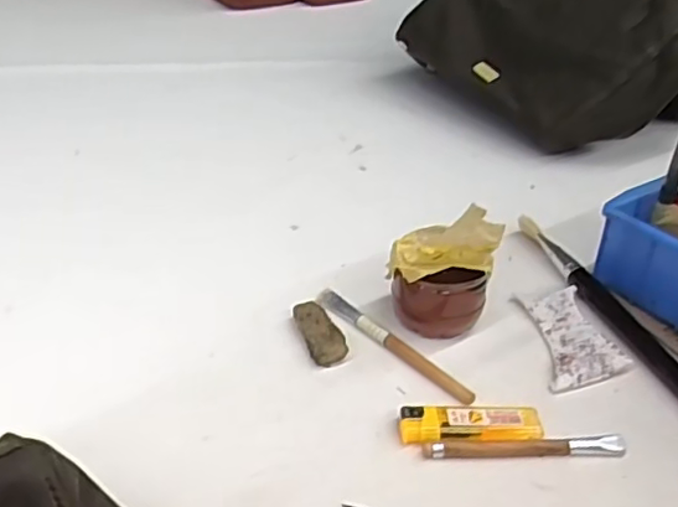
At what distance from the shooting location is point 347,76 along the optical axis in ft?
2.726

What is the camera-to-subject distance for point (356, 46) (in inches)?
35.48

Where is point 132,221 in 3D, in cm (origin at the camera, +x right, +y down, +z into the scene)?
(-16.3, -2.5, 56.0)

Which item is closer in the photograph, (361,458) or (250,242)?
(361,458)

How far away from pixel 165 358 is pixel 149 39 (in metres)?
0.608

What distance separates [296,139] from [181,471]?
39.7cm

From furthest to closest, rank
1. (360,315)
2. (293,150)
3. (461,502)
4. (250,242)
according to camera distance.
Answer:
(293,150), (250,242), (360,315), (461,502)

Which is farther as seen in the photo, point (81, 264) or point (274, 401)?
point (81, 264)

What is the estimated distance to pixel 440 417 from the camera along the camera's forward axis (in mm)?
391

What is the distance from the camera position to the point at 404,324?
461 millimetres

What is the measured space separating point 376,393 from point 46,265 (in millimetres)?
255

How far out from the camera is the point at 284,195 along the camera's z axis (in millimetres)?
596

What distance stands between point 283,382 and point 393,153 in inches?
12.41

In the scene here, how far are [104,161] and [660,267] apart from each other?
1.525 ft

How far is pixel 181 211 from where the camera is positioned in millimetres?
579

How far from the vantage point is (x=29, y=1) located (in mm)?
946

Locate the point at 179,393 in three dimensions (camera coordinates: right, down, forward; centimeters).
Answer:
(-9.2, 8.1, 41.1)

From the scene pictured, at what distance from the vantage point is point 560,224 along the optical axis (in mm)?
577

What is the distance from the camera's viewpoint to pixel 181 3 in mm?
1011

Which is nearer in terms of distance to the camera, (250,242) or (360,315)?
(360,315)

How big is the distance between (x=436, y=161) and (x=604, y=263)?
20.4 centimetres

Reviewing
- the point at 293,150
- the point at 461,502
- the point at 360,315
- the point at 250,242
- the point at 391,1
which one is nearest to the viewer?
the point at 461,502

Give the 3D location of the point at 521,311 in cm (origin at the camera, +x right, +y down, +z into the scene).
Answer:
(12.4, 4.0, 47.9)
